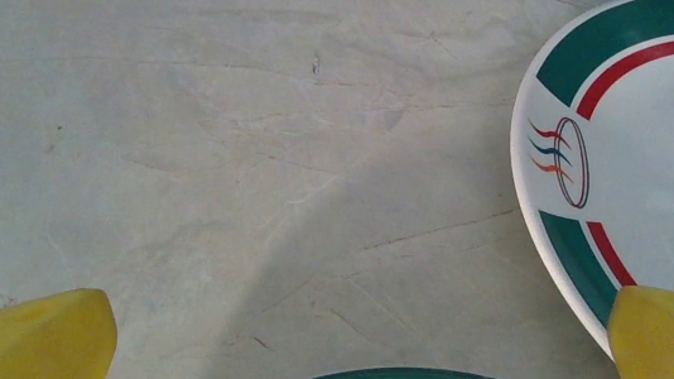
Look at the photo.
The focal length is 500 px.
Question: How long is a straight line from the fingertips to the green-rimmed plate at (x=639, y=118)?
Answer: 5.6 in

